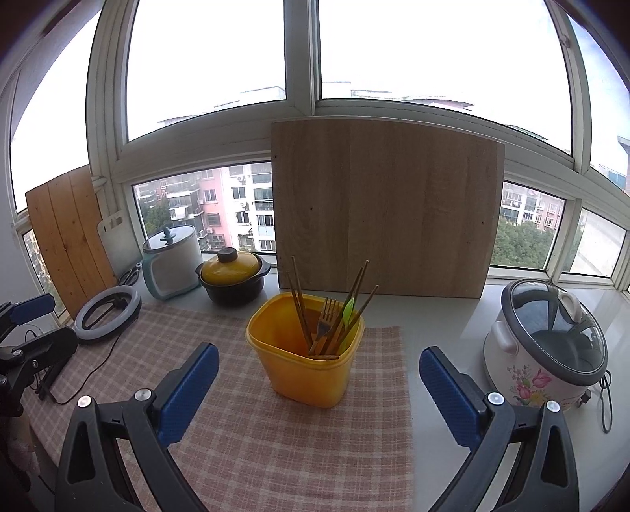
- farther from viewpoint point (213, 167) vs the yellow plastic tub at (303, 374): Point (213, 167)
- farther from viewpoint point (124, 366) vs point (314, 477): Point (124, 366)
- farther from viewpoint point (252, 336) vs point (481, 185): Point (481, 185)
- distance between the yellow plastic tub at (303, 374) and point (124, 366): 16.8 inches
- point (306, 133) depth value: 18.1 inches
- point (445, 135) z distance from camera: 16.1 inches
